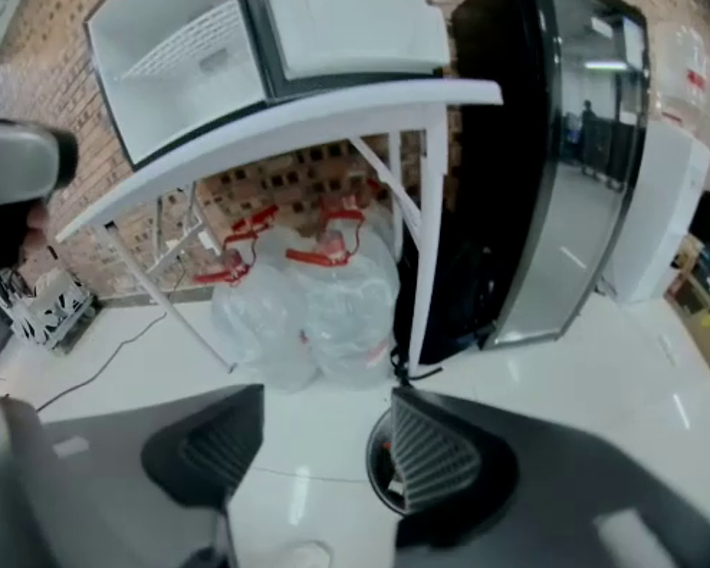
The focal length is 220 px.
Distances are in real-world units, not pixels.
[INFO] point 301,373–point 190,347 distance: 28.1 inches
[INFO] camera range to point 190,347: 35.4 inches
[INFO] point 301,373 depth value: 25.5 inches
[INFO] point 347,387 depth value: 26.7 inches
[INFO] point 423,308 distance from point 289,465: 23.8 inches
